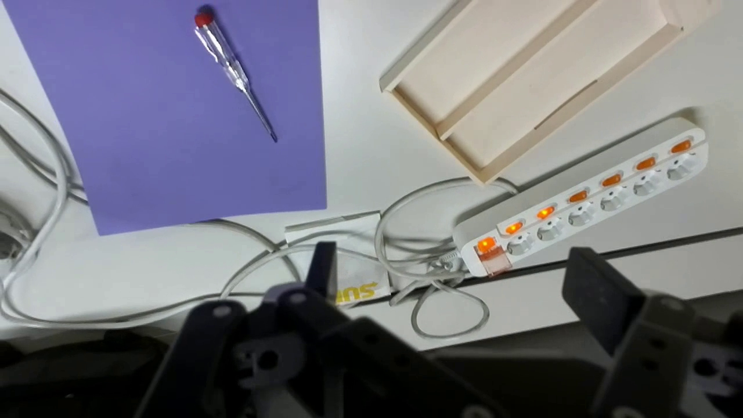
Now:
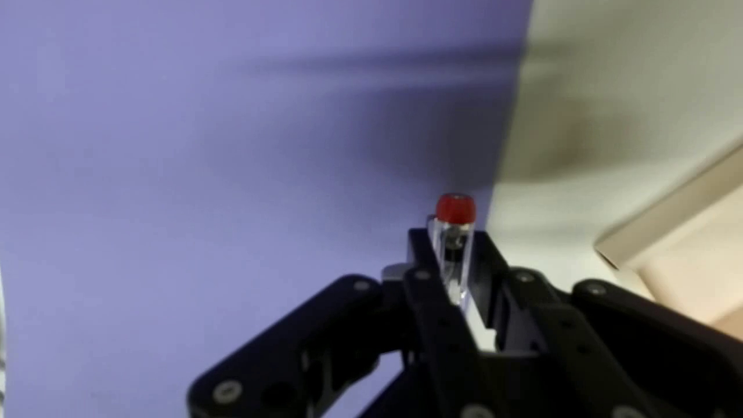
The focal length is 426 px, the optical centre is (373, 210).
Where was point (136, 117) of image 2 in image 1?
[116, 33]
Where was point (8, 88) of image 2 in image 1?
[39, 24]
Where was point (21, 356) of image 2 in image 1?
[82, 176]
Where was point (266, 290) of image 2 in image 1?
[210, 122]
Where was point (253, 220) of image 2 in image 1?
[194, 84]
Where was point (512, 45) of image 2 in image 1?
out of view
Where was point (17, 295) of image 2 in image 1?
[72, 141]
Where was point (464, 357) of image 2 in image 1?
on the gripper
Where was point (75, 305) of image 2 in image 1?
[106, 143]
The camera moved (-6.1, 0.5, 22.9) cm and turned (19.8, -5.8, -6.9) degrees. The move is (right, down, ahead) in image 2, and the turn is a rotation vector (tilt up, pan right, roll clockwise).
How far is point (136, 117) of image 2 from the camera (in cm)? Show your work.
Same point in image 1: (116, 33)
Lens distortion: small
Without the rotation = (116, 33) rotated by (-19.8, 5.8, 6.9) degrees = (201, 171)
Shift in x = 201 − 136 = 65 px
Pixels from centre = 201 − 373 = -172 px
Depth = (focal length × move right − pixels from centre × move ahead) / shift = (426 × (-6.1) − (-172) × 22.9) / 65 = (-2598.6 − (-3938.8)) / 65 = 1340.2 / 65 = 20.6 cm
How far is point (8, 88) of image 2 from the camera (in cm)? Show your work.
Same point in image 1: (39, 24)
Lens distortion: small
Without the rotation = (39, 24) rotated by (-19.8, 5.8, 6.9) degrees = (142, 158)
Shift in x = 142 − 8 = 134 px
Pixels from centre = 142 − 373 = -231 px
Depth = (focal length × move right − pixels from centre × move ahead) / shift = (426 × (-6.1) − (-231) × 22.9) / 134 = (-2598.6 − (-5289.9)) / 134 = 2691.3 / 134 = 20.1 cm
